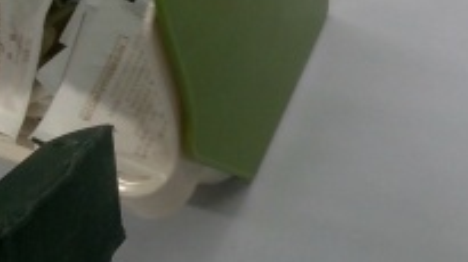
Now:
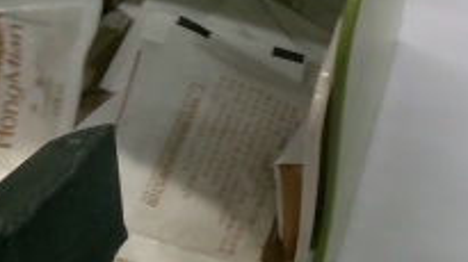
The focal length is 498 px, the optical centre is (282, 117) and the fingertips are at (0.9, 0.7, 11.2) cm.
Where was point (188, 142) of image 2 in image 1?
[115, 77]
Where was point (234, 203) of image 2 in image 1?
[146, 121]
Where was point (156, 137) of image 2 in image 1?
[92, 74]
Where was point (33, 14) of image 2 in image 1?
out of view
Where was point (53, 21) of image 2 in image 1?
out of view
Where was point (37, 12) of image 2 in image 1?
out of view
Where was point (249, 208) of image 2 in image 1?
[159, 125]
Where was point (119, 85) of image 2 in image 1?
[70, 39]
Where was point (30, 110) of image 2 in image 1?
[7, 58]
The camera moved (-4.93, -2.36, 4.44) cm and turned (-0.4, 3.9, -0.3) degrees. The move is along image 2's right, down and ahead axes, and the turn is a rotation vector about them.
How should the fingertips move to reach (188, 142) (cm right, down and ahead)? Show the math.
Same point in image 1: (115, 77)
Lens distortion: small
Without the rotation = (115, 77) rotated by (0.4, -3.9, 0.3) degrees = (76, 71)
Parallax in x = 76 - 188 = -112 px
Pixels from centre = 76 - 282 = -206 px
Depth = (focal length · move right - pixels from centre · move ahead) / parallax = (498 · (-4.93) - (-206) · 4.44) / (-112) = (-2455.14 - (-914.64)) / (-112) = -1540.5 / (-112) = 13.8 cm
Right of the camera = (x - centre x) · depth / focal length = (188 - 282) · 13.8 / 498 = -2.6 cm
Down from the camera = (y - centre y) · depth / focal length = (142 - 117) · 13.8 / 498 = 0.7 cm
From the fingertips = (right, down, depth) - fingertips = (-2.6, 0.7, 13.8) - (0.9, 0.7, 11.2) = (-3.5, 0.0, 2.6) cm
Between the fingers? no
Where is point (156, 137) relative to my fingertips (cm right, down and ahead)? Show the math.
Same point in image 1: (92, 74)
Lens distortion: small
Without the rotation = (92, 74) rotated by (0.4, -3.9, 0.3) degrees = (52, 68)
Parallax in x = 52 - 156 = -104 px
Pixels from centre = 52 - 282 = -230 px
Depth = (focal length · move right - pixels from centre · move ahead) / parallax = (498 · (-4.93) - (-230) · 4.44) / (-104) = (-2455.14 - (-1021.2)) / (-104) = -1433.94 / (-104) = 13.8 cm
Right of the camera = (x - centre x) · depth / focal length = (156 - 282) · 13.8 / 498 = -3.5 cm
Down from the camera = (y - centre y) · depth / focal length = (137 - 117) · 13.8 / 498 = 0.6 cm
From the fingertips = (right, down, depth) - fingertips = (-3.5, 0.6, 13.8) - (0.9, 0.7, 11.2) = (-4.4, -0.1, 2.6) cm
Between the fingers? no
